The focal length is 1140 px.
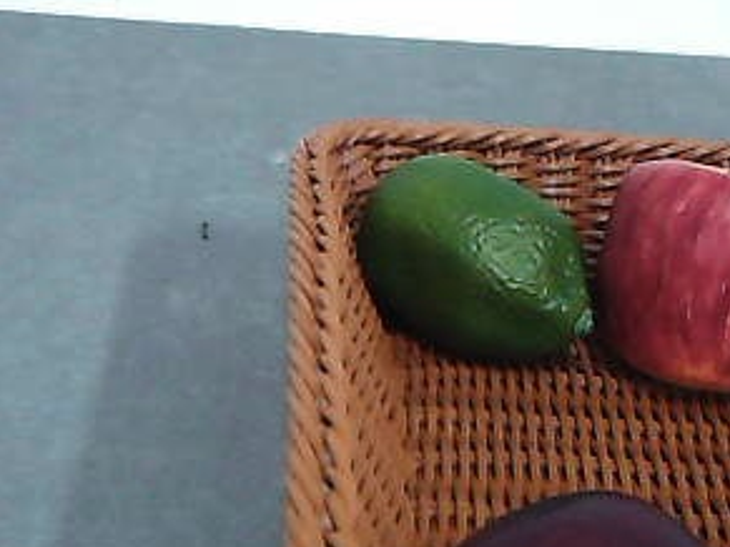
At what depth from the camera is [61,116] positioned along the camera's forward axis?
57.0 cm

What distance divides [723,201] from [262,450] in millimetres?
155

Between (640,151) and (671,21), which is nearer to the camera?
(640,151)

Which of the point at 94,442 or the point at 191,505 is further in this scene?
the point at 94,442

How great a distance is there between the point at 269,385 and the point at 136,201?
0.495 ft

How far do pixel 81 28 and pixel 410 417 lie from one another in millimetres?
447

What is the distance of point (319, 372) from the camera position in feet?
0.87

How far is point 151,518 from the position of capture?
1.023ft

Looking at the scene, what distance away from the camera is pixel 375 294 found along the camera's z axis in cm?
38.0

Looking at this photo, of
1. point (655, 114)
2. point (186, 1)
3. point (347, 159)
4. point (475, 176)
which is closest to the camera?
point (475, 176)

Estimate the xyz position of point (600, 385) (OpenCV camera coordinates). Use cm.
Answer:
(7.7, 3.7, 37.2)

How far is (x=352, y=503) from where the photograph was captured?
8.83 inches

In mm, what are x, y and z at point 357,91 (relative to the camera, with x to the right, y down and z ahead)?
(-4, -100, 641)

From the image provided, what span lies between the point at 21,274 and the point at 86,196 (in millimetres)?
73

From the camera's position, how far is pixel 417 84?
65.8 centimetres

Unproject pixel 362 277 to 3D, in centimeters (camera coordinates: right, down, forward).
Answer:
(-0.1, 0.1, 37.5)

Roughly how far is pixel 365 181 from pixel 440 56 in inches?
12.75

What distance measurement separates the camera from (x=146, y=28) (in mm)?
714

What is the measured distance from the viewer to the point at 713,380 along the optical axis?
346mm

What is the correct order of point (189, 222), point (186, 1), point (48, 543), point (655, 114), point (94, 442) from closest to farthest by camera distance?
1. point (48, 543)
2. point (94, 442)
3. point (189, 222)
4. point (655, 114)
5. point (186, 1)

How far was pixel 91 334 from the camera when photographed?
394 mm

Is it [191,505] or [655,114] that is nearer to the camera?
[191,505]

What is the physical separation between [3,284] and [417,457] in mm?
182
